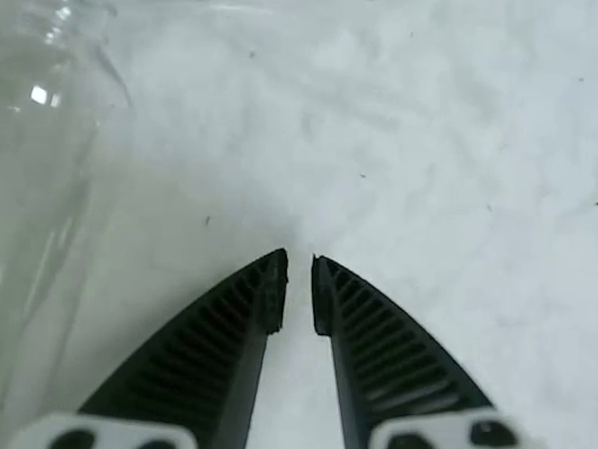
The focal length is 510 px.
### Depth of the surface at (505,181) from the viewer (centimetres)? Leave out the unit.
14.4

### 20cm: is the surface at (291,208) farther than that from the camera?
No.

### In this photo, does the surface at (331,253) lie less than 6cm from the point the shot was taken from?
No.

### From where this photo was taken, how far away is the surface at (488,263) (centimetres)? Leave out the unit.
14.3

